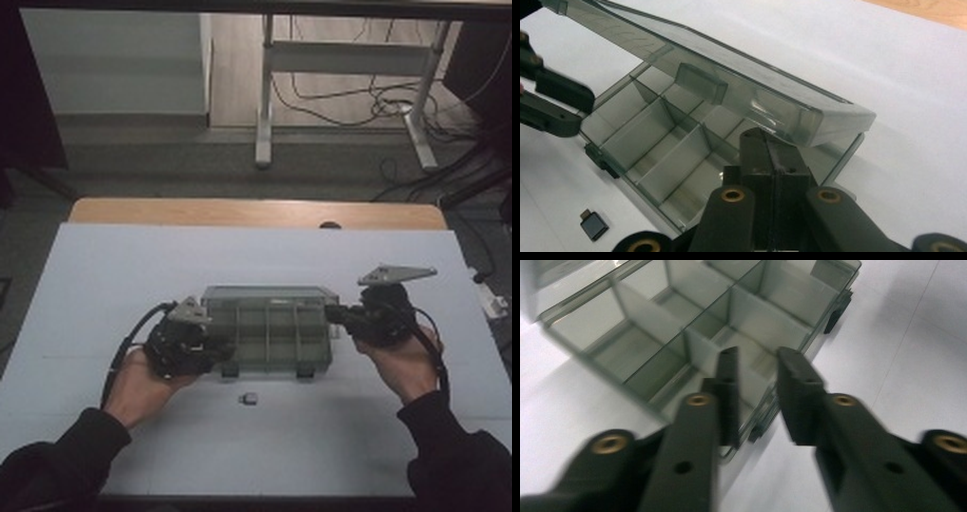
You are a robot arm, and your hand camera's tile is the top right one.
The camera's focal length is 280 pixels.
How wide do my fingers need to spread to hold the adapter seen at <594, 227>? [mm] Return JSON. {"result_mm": 15}
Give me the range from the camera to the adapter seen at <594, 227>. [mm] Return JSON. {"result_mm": 214}
